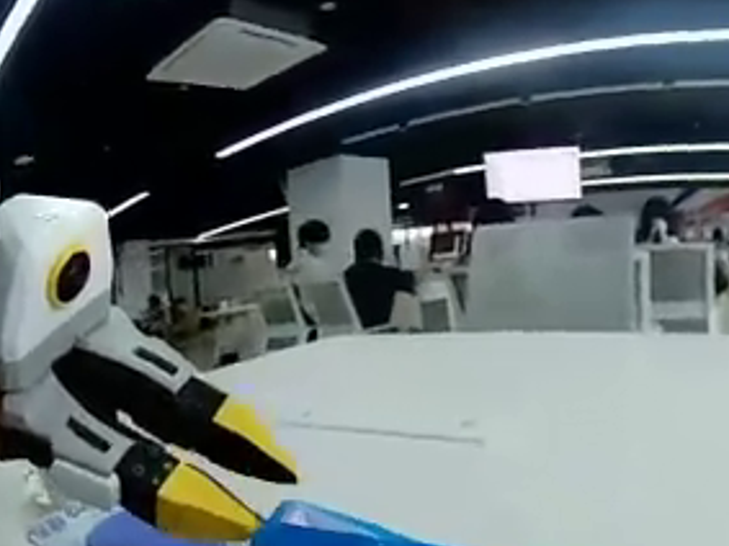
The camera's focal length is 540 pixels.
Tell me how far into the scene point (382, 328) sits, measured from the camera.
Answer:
11.1 ft
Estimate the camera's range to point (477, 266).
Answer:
4.9 ft
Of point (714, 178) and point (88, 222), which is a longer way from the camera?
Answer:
point (714, 178)
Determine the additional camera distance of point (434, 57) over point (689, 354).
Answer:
12.1 ft
